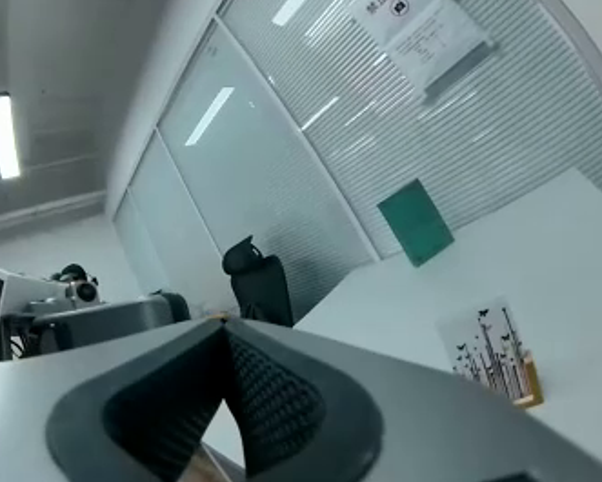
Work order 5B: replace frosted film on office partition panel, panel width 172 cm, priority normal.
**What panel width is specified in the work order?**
The specified panel width is 172 cm.

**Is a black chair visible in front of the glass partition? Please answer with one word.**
Yes

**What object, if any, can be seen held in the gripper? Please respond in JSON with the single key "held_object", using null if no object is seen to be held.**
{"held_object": null}

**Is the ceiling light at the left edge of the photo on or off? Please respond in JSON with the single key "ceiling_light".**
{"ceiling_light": "on"}

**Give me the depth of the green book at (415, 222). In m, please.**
about 0.95m

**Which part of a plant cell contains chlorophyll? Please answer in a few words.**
The chloroplasts

